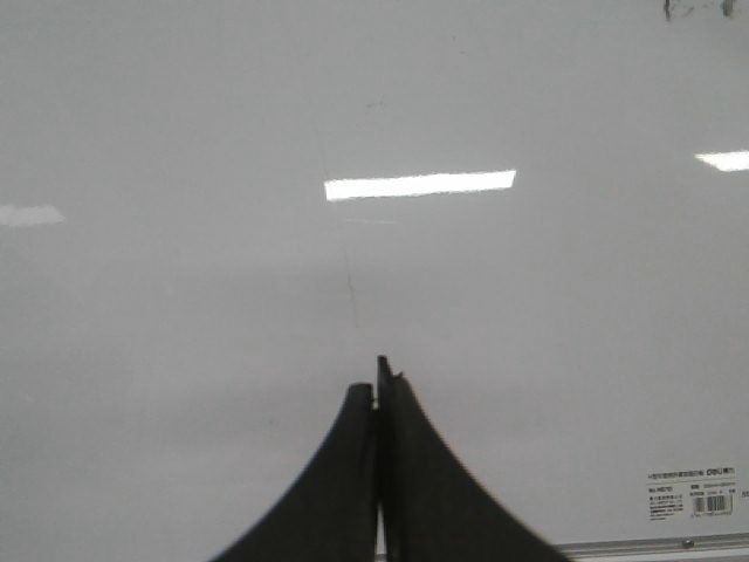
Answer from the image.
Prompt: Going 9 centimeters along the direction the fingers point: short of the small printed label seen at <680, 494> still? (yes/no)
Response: yes

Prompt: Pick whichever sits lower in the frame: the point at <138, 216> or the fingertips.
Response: The fingertips are lower in the frame.

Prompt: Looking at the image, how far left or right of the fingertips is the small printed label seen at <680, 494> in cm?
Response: Seen from the wrist camera, the small printed label seen at <680, 494> is offset from the fingertips by 17.0 centimeters to the right.

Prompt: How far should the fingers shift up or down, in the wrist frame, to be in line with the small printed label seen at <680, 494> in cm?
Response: The TCP, moving up or down in the tool frame to center on the small printed label seen at <680, 494>, needs to go 16.3 centimeters down.

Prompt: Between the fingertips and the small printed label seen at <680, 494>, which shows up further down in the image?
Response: The small printed label seen at <680, 494> is further down in the image.

